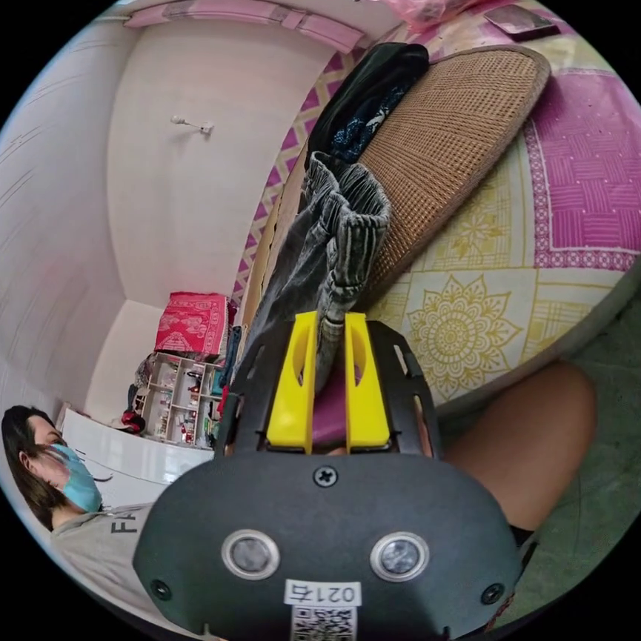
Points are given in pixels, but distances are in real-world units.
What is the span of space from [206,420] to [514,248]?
4.68 m

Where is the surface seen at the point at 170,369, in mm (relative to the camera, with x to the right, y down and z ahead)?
(-3012, 979, 3576)

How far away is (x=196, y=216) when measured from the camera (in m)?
2.56

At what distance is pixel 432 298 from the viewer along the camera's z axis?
0.22m

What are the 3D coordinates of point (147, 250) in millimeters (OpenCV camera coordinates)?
(-3004, -1179, 2818)

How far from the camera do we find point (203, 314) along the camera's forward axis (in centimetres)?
368.2

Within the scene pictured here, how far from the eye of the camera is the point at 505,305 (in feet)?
0.47

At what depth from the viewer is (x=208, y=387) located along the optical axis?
152.77 inches

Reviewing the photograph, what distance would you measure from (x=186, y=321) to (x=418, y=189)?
4239 millimetres

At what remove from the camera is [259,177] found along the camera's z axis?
226.4 centimetres

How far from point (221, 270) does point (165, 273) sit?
3.834ft

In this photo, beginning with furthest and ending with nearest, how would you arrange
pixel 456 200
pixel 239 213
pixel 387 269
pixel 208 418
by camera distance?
pixel 208 418 > pixel 239 213 > pixel 387 269 > pixel 456 200

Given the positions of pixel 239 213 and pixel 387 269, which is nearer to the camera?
pixel 387 269

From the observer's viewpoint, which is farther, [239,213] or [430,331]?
[239,213]

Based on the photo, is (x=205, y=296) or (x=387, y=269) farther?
(x=205, y=296)

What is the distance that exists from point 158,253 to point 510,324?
4.20 meters

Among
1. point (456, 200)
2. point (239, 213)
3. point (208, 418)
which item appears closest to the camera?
point (456, 200)

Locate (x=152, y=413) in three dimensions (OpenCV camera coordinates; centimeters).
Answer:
(-325.3, 179.1, 311.1)

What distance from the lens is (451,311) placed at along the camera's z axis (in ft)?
0.65

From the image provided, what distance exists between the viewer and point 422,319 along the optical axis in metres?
0.23

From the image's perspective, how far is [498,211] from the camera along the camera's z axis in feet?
0.49

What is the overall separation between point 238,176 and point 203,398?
390.1 centimetres

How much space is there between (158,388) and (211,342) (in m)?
1.51
